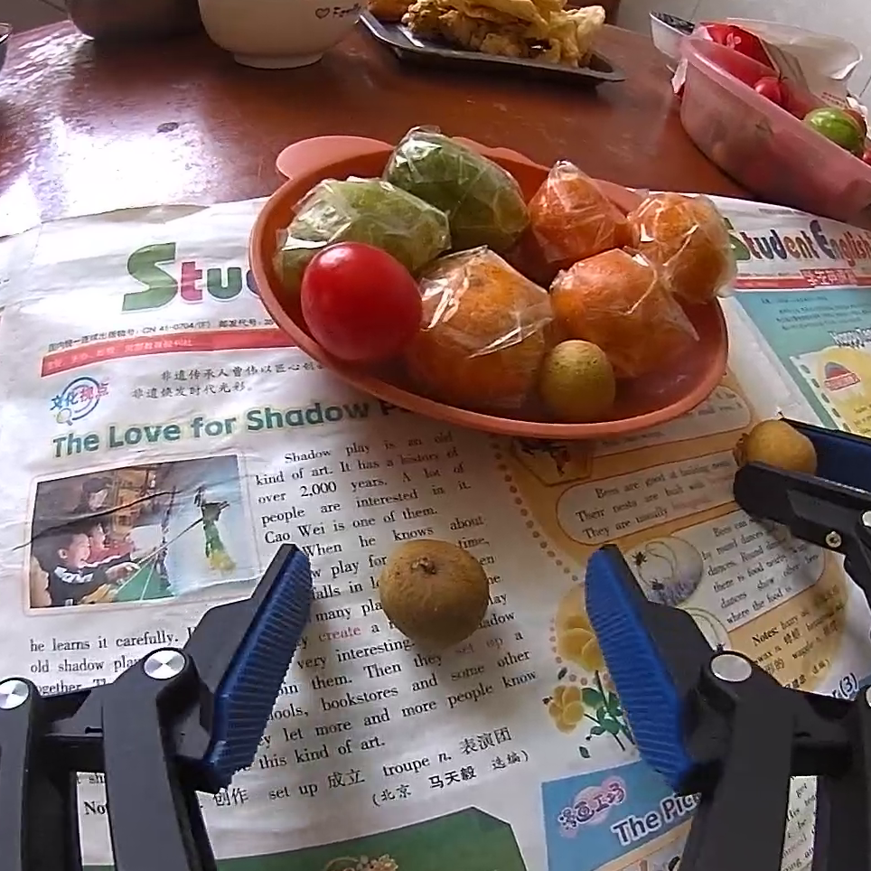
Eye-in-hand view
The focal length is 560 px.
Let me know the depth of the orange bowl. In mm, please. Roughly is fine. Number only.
159
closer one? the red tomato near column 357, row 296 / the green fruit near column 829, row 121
red tomato
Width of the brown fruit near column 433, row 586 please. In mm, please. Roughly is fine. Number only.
24
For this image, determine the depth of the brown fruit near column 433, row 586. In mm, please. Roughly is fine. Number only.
111
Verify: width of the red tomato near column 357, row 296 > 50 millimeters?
No
